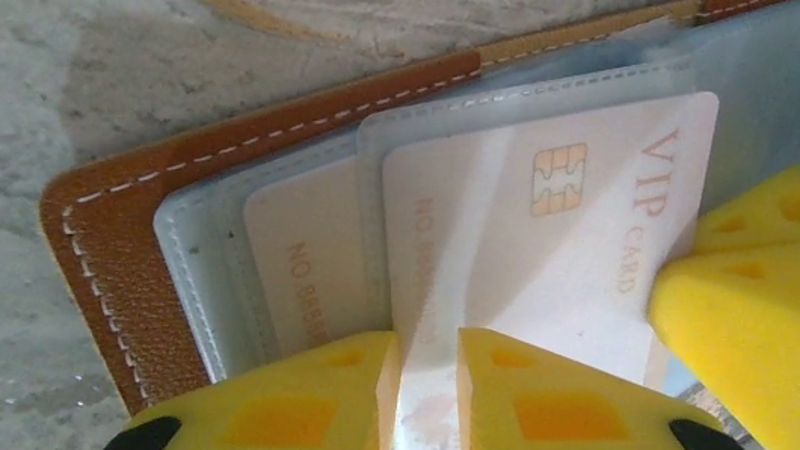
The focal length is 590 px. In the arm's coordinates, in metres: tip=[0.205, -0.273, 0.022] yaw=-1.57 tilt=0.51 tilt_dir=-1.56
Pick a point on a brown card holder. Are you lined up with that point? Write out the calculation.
Brown card holder: pixel (100, 206)
Where the gripper would land: (423, 361)
Error right in the picture ≈ -0.038 m
Error up in the picture ≈ 0.037 m
Picture right, in the arm's axes = (cos(yaw), sin(yaw)) = (cos(-1.57), sin(-1.57)) = (0.001, -1.000)
Picture up, in the arm's axes = (-sin(yaw), cos(yaw)) = (1.000, 0.001)
Move = error right × picture right + error up × picture up = -0.038 × (0.001, -1.000) + 0.037 × (1.000, 0.001) = (0.037, 0.038) m
Target = tip + move = (0.205, -0.273) + (0.037, 0.038) = (0.242, -0.235) m
Length of the move = √(0.037² + 0.038²) = 0.053 m
Lined up (within 0.02 m)? 0.053 ≥ 0.02, so no
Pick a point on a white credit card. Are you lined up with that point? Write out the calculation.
White credit card: pixel (533, 231)
Where the gripper would land: (423, 361)
Error right in the picture ≈ 0.019 m
Error up in the picture ≈ 0.020 m
Picture right, in the arm's axes = (cos(yaw), sin(yaw)) = (cos(-1.57), sin(-1.57)) = (0.001, -1.000)
Picture up, in the arm's axes = (-sin(yaw), cos(yaw)) = (1.000, 0.001)
Move = error right × picture right + error up × picture up = 0.019 × (0.001, -1.000) + 0.020 × (1.000, 0.001) = (0.020, -0.019) m
Target = tip + move = (0.205, -0.273) + (0.020, -0.019) = (0.225, -0.292) m
Length of the move = √(0.020² + (-0.019)²) = 0.028 m
Lined up (within 0.02 m)? 0.028 ≥ 0.02, so no
